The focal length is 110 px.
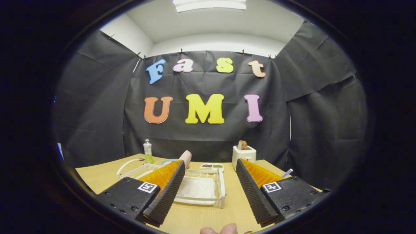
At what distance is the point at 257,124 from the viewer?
905 mm

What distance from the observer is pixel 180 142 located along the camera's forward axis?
87.3cm

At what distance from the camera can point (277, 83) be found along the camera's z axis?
0.937 meters

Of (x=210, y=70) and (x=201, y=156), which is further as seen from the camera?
(x=210, y=70)

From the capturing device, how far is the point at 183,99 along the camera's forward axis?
959 mm

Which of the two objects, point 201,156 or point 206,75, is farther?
point 206,75

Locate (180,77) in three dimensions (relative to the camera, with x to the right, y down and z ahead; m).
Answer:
(-0.282, -0.469, 0.999)

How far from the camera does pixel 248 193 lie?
0.071 metres

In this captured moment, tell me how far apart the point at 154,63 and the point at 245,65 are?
1113 millimetres

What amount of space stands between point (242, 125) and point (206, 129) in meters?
0.315

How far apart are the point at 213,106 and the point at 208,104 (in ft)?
0.180

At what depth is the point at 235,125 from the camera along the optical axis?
2.975 ft

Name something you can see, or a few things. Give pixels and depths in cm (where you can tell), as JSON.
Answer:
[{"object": "wooden table", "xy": [202, 219]}, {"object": "small tray", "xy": [211, 167], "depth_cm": 62.7}, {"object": "pink roll", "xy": [185, 156]}, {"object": "white toaster", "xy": [244, 155], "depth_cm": 52.7}, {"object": "white dish rack", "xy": [221, 188], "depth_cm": 23.7}, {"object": "green bottle", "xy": [148, 151], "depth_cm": 59.6}]

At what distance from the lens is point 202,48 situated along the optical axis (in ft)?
3.631

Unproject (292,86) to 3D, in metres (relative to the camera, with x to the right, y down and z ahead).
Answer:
(0.859, -0.370, 0.787)

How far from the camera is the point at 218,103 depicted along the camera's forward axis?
0.954 m

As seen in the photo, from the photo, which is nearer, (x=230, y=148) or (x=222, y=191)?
(x=222, y=191)

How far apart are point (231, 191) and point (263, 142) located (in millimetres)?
709
